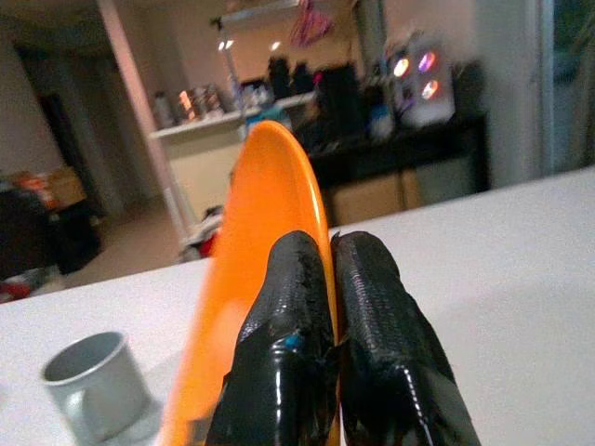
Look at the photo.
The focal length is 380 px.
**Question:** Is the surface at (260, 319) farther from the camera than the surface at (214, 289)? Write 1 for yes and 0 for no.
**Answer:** 0

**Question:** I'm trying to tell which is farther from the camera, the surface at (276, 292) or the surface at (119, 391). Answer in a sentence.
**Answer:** Ranking the surface at (276, 292) and the surface at (119, 391) by depth, the farther comes out as the surface at (119, 391).

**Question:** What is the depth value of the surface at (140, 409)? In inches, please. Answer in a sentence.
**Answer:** The camera depth at the surface at (140, 409) is 15.5 inches.

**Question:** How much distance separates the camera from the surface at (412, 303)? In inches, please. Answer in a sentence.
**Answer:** The surface at (412, 303) has a depth from the camera of 2.7 inches.

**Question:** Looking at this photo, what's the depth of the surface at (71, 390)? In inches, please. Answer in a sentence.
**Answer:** The surface at (71, 390) lies at roughly 13.4 inches from the camera.

